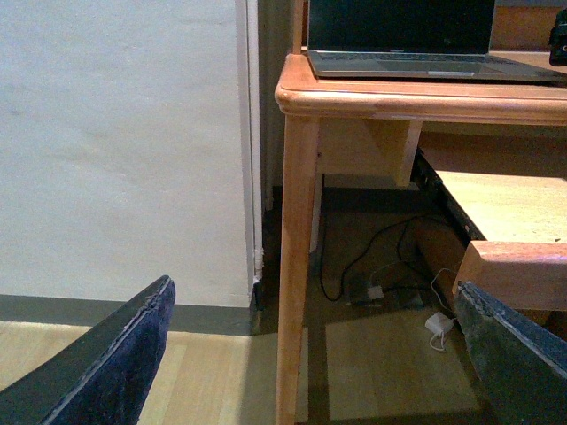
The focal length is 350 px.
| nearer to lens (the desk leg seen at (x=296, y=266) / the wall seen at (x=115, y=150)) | The desk leg. |
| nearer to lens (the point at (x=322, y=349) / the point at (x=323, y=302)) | The point at (x=322, y=349). |
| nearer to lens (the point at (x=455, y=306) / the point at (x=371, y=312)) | The point at (x=455, y=306). |
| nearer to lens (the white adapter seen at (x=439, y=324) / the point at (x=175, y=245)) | The point at (x=175, y=245). |
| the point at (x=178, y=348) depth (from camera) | 0.95 m. |
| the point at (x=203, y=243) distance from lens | 0.84 m. |
